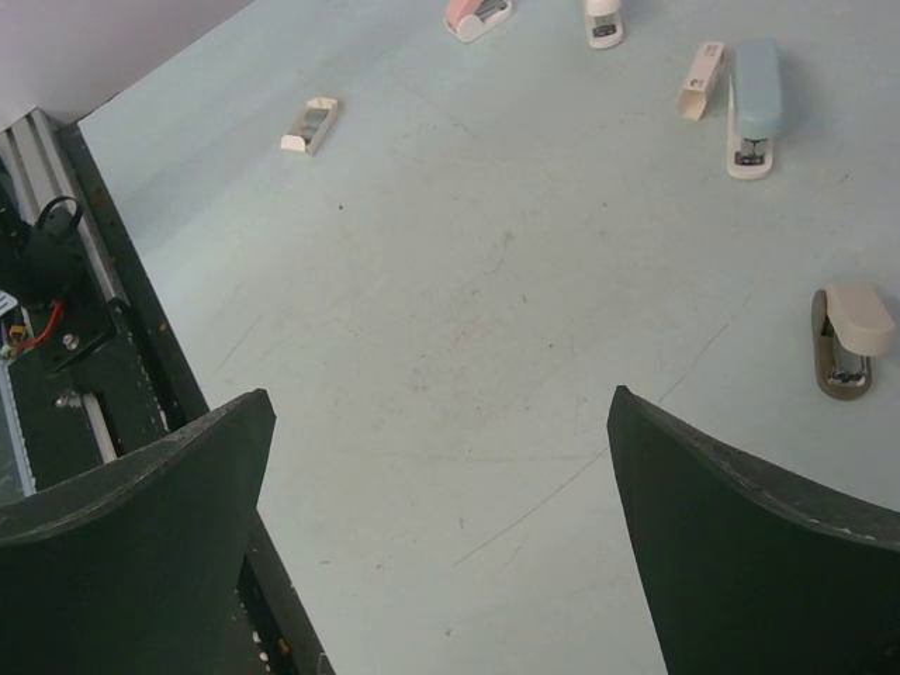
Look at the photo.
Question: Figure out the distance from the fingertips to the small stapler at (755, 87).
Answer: 387 millimetres.

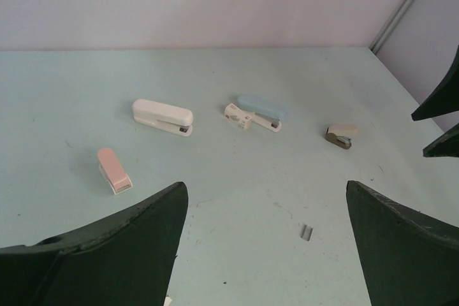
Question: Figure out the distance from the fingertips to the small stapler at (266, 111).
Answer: 415 millimetres.

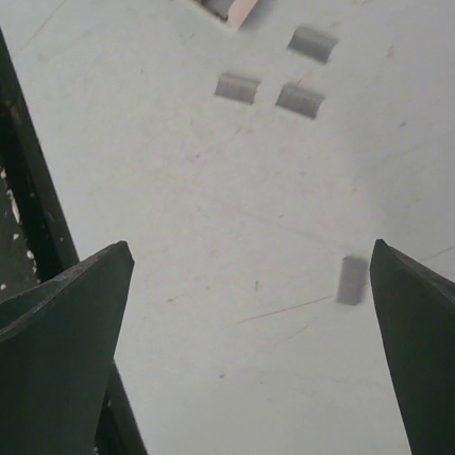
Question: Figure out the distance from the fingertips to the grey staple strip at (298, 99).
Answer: 160 millimetres.

